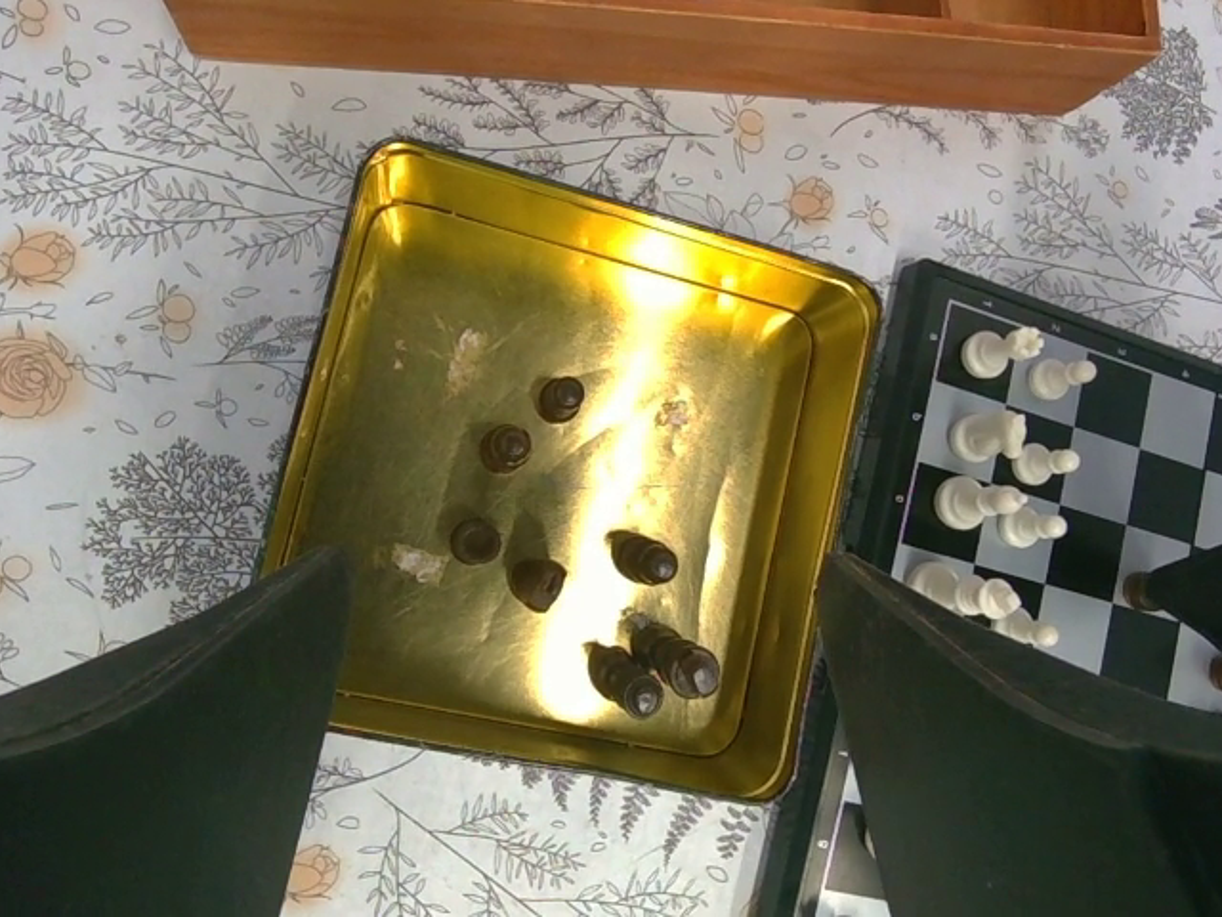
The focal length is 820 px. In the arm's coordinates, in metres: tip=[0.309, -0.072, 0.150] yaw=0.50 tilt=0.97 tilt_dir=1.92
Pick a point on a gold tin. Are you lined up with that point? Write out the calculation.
Gold tin: pixel (520, 281)
Going straight down, the gripper lands at: (508, 554)
Error right in the picture ≈ 0.003 m
Error up in the picture ≈ 0.097 m
Picture right, in the arm's axes = (cos(yaw), sin(yaw)) = (cos(0.50), sin(0.50)) = (0.878, 0.479)
Picture up, in the arm's axes = (-sin(yaw), cos(yaw)) = (-0.479, 0.878)
Move = error right × picture right + error up × picture up = 0.003 × (0.878, 0.479) + 0.097 × (-0.479, 0.878) = (-0.044, 0.087) m
Target = tip + move = (0.309, -0.072) + (-0.044, 0.087) = (0.265, 0.015) m
Distance to move = √((-0.044)² + 0.087²) = 0.097 m
Lined up (within 0.02 m)? 0.097 ≥ 0.02, so no
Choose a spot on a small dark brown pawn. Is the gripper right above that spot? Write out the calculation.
Small dark brown pawn: pixel (621, 679)
Going straight down, the gripper lands at: (508, 554)
Error right in the picture ≈ 0.034 m
Error up in the picture ≈ -0.039 m
Picture right, in the arm's axes = (cos(yaw), sin(yaw)) = (cos(0.50), sin(0.50)) = (0.878, 0.479)
Picture up, in the arm's axes = (-sin(yaw), cos(yaw)) = (-0.479, 0.878)
Move = error right × picture right + error up × picture up = 0.034 × (0.878, 0.479) + (-0.039) × (-0.479, 0.878) = (0.049, -0.018) m
Target = tip + move = (0.309, -0.072) + (0.049, -0.018) = (0.358, -0.090) m
Distance to move = √(0.049² + (-0.018)²) = 0.052 m
Lined up (within 0.02 m)? 0.052 ≥ 0.02, so no
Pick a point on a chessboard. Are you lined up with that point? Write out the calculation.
Chessboard: pixel (1211, 449)
Going straight down, the gripper lands at: (508, 554)
Error right in the picture ≈ 0.284 m
Error up in the picture ≈ 0.042 m
Picture right, in the arm's axes = (cos(yaw), sin(yaw)) = (cos(0.50), sin(0.50)) = (0.878, 0.479)
Picture up, in the arm's axes = (-sin(yaw), cos(yaw)) = (-0.479, 0.878)
Move = error right × picture right + error up × picture up = 0.284 × (0.878, 0.479) + 0.042 × (-0.479, 0.878) = (0.229, 0.173) m
Target = tip + move = (0.309, -0.072) + (0.229, 0.173) = (0.538, 0.101) m
Distance to move = √(0.229² + 0.173²) = 0.287 m
Lined up (within 0.02 m)? 0.287 ≥ 0.02, so no
